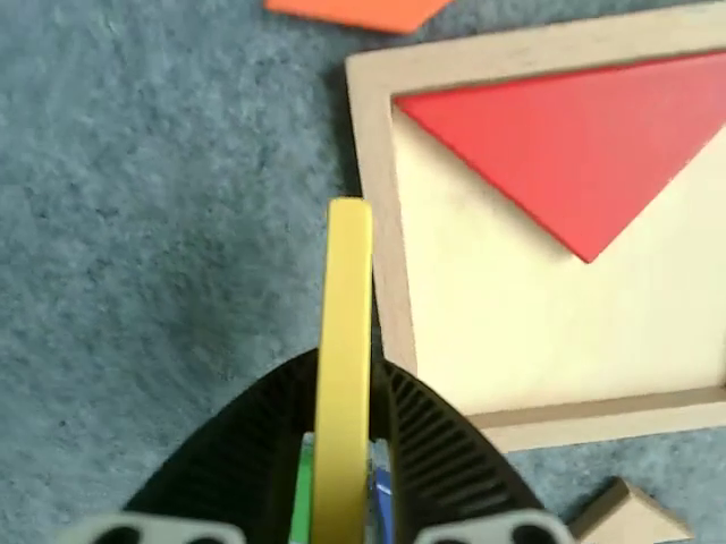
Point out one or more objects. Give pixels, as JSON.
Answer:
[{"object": "tray", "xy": [380, 227]}]

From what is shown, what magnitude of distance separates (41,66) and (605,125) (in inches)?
5.46

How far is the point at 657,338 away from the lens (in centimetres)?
15.5

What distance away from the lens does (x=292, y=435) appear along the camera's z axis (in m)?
0.10

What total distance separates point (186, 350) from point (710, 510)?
0.19 meters

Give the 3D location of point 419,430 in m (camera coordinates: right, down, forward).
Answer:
(0.009, 0.030, 0.098)

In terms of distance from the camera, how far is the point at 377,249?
5.43 inches

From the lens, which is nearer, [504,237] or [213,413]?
[504,237]

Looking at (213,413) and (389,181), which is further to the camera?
(213,413)

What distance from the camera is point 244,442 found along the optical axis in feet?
0.30

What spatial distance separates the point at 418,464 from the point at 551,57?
0.309ft

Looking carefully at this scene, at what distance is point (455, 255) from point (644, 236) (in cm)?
5.2

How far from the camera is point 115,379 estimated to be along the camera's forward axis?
0.16m

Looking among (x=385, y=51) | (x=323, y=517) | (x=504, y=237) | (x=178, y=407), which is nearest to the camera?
(x=323, y=517)

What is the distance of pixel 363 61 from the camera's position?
11.9cm

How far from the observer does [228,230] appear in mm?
143

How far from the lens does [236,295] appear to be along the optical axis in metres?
0.15

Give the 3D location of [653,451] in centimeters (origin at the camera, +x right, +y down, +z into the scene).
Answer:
(9.5, 6.1, 17.5)
